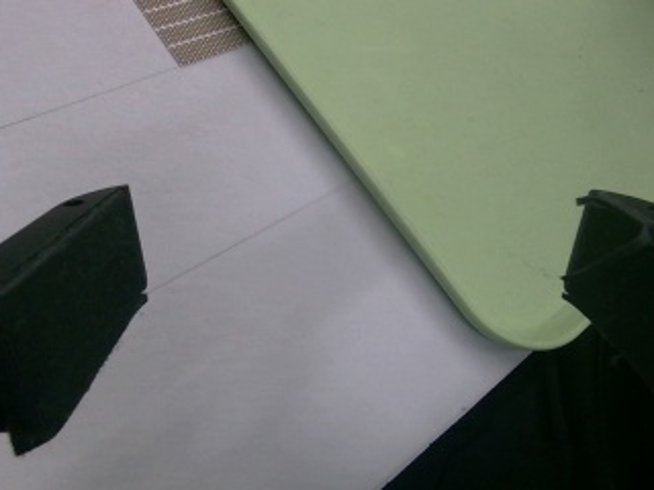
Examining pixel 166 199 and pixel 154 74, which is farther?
pixel 154 74

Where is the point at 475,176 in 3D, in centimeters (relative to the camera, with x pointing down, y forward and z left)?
(-3.4, 21.8, -7.3)

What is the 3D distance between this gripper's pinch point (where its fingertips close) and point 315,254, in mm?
81

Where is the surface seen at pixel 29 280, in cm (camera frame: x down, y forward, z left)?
(0.5, 6.1, 4.1)

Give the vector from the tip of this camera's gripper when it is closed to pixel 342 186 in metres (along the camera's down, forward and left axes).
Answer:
(-0.022, 0.096, -0.003)

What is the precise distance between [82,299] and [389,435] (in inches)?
5.06

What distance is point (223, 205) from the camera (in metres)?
0.187

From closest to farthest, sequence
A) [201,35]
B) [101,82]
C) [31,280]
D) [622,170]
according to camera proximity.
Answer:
[31,280], [101,82], [201,35], [622,170]

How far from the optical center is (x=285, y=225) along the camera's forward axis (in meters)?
0.190

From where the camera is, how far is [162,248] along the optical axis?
17.4cm

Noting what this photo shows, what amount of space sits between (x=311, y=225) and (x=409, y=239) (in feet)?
0.141

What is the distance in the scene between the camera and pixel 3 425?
0.061m

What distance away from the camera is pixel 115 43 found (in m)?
0.207

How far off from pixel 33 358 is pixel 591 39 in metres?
0.336

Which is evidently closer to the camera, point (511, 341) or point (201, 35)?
point (511, 341)

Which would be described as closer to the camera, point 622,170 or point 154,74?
point 154,74

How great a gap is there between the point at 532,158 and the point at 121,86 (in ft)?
0.668

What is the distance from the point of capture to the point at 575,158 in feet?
0.779

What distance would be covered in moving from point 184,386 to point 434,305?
105 mm

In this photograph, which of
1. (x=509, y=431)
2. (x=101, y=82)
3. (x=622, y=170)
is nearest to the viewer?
(x=509, y=431)

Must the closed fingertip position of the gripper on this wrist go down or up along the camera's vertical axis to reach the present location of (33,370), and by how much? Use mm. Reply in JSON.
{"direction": "down", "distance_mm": 22}

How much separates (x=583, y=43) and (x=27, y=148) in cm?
31.1

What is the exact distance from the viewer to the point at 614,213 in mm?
78

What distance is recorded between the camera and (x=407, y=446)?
165 millimetres

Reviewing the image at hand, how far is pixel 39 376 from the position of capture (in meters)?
0.063

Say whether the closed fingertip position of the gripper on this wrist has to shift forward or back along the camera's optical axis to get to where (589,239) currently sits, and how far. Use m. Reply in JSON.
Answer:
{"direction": "back", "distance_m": 0.023}

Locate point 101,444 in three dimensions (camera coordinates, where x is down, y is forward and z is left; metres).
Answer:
(0.065, 0.144, 0.074)
